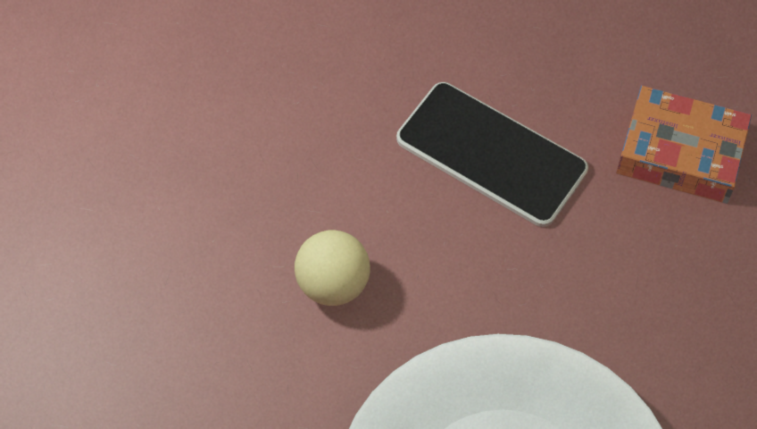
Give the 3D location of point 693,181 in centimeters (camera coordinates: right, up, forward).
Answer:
(24.6, 2.5, 112.8)

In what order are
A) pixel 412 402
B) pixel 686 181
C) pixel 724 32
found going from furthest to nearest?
pixel 724 32
pixel 686 181
pixel 412 402

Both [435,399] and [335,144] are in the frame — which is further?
[335,144]

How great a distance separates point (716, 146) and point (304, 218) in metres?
0.328

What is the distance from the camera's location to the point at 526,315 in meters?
1.094

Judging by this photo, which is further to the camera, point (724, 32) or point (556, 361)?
point (724, 32)

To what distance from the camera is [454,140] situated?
115.9 centimetres

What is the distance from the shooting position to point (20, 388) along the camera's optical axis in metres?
1.067

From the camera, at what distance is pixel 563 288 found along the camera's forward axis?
110.5cm

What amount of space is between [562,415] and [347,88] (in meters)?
0.330

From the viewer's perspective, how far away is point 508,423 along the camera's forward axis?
3.441 ft

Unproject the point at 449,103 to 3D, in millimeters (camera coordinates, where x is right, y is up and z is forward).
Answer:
(58, 91, 1177)

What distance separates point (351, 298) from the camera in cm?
107.2

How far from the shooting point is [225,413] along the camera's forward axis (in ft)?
3.469

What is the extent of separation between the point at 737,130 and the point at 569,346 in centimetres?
22.4

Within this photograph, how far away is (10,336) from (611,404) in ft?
1.478

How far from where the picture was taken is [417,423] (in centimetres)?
104.4
